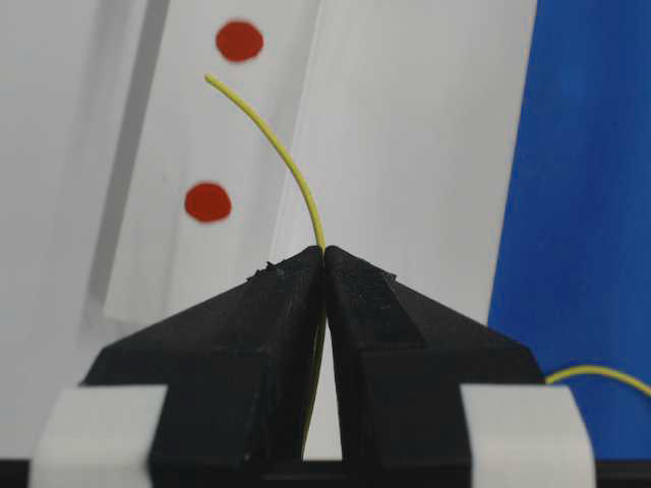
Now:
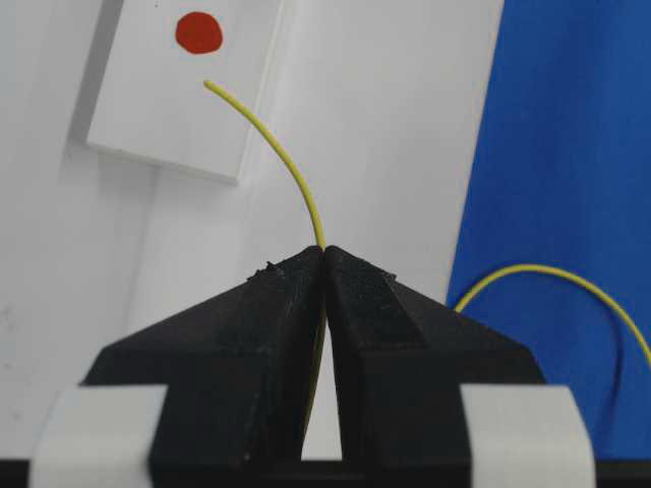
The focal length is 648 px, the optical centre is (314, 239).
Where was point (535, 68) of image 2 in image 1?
[553, 197]
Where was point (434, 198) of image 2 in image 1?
hidden
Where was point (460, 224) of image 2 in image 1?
hidden
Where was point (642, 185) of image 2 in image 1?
out of view
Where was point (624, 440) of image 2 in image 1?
out of view
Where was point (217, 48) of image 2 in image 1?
[226, 216]
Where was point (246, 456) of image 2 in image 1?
on the gripper
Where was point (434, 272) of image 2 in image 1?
hidden
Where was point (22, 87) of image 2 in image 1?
[38, 256]
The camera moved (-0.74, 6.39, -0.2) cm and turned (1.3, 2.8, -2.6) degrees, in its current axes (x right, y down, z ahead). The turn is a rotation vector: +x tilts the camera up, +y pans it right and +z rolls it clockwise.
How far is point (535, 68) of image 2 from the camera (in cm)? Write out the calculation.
Same point in image 1: (553, 197)
Lens distortion: small
With the camera's turn undone = (553, 197) rotated by (-1.3, -2.8, 2.6) degrees = (519, 222)
Parallax in y = 222 − 68 = 154 px
Pixels from centre = 222 − 239 = -17 px
Depth = (focal length × move down − pixels from centre × move ahead) / parallax = (648 × 6.39 − (-17) × (-0.2)) / 154 = (4140.72 − 3.4) / 154 = 4137.32 / 154 = 26.9 cm
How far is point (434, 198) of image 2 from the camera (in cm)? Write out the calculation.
Same point in image 1: hidden, so can't triangulate
Depth ≈ 25.8 cm
